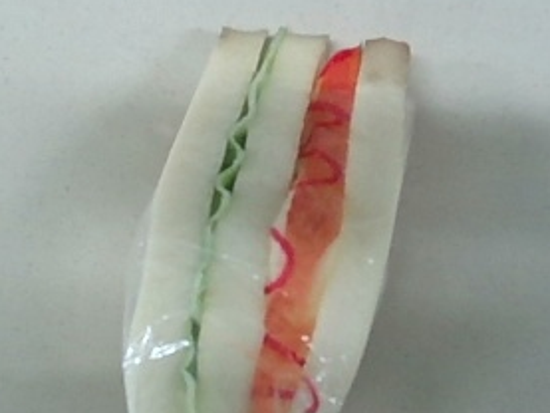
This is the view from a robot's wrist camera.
**Pixel (114,288) from pixel (165,177), distance, in millimetres?**
71

**Find the distance between the sandwich at (271,288) and the camera. In millimetres, please.**
140

